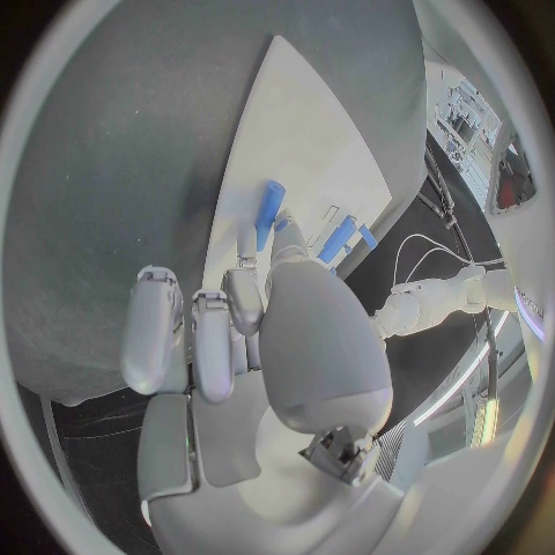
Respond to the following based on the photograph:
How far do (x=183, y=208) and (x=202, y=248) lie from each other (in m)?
0.037

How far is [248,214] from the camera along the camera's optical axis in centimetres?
11.9

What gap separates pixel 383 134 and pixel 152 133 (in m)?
0.219

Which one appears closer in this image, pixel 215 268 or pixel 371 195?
pixel 215 268

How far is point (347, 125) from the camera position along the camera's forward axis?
0.328ft

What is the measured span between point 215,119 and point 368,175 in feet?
0.645

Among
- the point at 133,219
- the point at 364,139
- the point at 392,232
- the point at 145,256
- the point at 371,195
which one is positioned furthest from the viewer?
the point at 392,232

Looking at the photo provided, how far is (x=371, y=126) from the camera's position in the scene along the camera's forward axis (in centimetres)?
11.2

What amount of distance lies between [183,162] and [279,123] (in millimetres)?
59

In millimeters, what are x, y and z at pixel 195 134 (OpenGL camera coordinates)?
(-39, 59, -63)

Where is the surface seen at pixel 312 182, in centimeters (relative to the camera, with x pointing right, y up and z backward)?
(3.7, 7.0, -13.1)

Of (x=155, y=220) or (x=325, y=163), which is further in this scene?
(x=325, y=163)

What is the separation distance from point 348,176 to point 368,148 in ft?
0.120

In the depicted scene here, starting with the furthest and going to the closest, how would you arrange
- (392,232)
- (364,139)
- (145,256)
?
1. (392,232)
2. (364,139)
3. (145,256)

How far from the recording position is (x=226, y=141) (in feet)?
0.246

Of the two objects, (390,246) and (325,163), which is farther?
(390,246)

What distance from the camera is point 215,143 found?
7.3 centimetres

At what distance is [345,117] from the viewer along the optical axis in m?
0.093

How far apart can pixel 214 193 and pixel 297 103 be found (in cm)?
7.1

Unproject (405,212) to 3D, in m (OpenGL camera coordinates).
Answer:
(0.636, 0.248, -0.561)

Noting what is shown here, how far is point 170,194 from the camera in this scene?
7.7cm

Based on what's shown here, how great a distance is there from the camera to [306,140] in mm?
96

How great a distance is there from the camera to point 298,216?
157 millimetres
